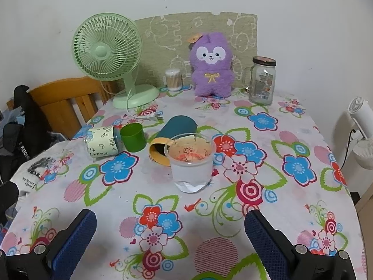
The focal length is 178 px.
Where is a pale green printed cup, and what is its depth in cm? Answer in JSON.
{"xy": [102, 145], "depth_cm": 34.5}
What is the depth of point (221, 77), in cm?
48.2
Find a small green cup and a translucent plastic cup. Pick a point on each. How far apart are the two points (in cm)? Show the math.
Small green cup: at (132, 137), depth ≈ 35.8 cm
Translucent plastic cup: at (191, 165), depth ≈ 23.6 cm
Gap across the image ≈ 11.9 cm
Depth gap = 35.8 - 23.6 = 12.2 cm
Straight-line distance = sqrt(gap across the image^2 + depth gap^2) = sqrt(11.9^2 + 12.2^2) = 17.0 cm
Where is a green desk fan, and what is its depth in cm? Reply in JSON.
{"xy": [112, 58], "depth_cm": 40.6}
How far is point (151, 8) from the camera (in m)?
0.439
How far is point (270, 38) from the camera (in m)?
0.422
